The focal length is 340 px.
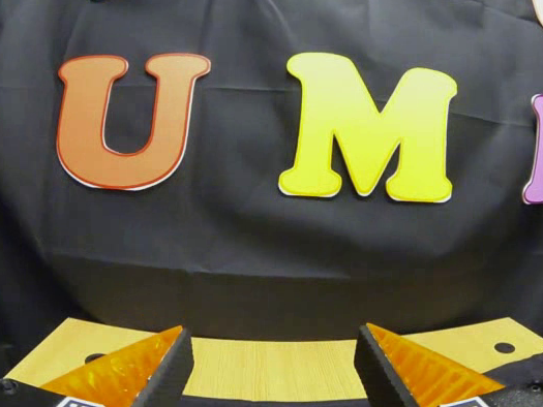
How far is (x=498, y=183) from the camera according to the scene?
0.57 m

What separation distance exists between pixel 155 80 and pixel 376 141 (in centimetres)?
40.6

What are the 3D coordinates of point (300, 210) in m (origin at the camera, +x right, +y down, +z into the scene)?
(0.049, 0.013, 0.555)

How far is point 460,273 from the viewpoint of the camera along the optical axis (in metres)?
0.61

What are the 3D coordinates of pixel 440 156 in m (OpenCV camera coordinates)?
(0.315, -0.100, 0.557)

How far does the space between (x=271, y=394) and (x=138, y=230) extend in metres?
0.38

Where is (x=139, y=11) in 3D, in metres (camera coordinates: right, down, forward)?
(-0.258, -0.417, 0.500)

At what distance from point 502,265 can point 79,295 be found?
3.028 feet

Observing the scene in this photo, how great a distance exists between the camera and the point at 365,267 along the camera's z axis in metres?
0.59

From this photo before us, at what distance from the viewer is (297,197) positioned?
21.70 inches

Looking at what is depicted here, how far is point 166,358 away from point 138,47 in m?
0.59

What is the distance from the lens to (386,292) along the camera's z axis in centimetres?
60.6

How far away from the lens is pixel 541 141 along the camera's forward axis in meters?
0.55

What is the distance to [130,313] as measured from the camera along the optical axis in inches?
22.58

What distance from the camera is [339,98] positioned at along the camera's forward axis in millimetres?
528

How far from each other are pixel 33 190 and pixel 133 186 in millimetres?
219

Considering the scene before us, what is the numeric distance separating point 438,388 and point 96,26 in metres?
0.74

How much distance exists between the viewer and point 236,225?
0.56 m
